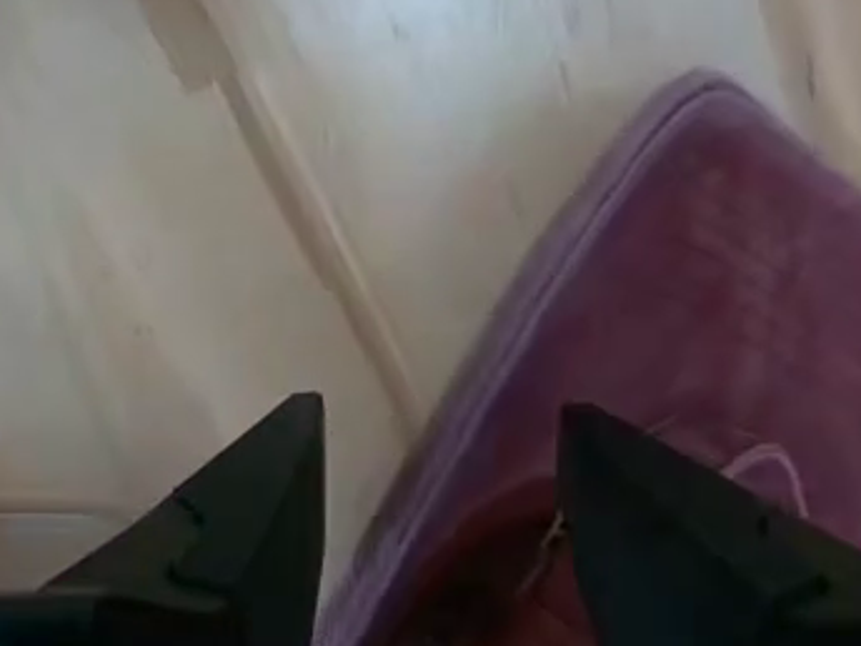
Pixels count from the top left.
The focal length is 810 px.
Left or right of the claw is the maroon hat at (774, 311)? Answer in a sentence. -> In this image, the maroon hat at (774, 311) sits on the gripper's right.
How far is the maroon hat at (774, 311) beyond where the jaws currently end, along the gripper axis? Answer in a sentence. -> Depth-wise, along the approach, the maroon hat at (774, 311) lies in front of the fingers by 7.7 centimeters.
